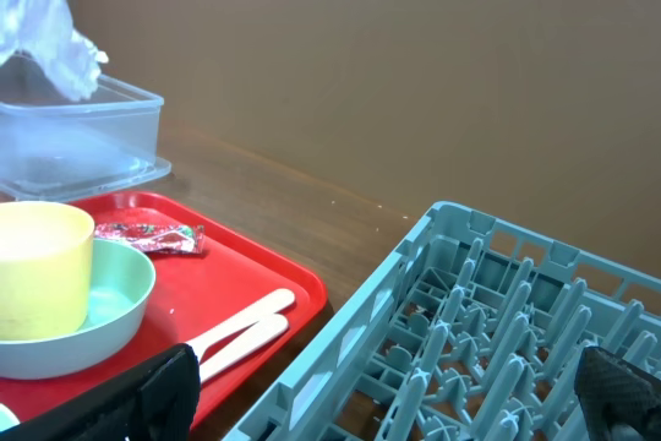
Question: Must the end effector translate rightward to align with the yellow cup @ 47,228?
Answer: No

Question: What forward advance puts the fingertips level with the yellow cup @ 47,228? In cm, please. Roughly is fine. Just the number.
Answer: 18

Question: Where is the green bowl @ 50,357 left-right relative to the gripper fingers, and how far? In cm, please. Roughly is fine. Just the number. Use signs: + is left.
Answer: 21

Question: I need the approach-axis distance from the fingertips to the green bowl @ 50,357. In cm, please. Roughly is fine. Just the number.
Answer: 11

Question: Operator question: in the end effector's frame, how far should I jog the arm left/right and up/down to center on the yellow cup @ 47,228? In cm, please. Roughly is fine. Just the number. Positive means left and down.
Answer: [24, 5]

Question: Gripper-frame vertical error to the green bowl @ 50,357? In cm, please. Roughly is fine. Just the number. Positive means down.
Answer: 11

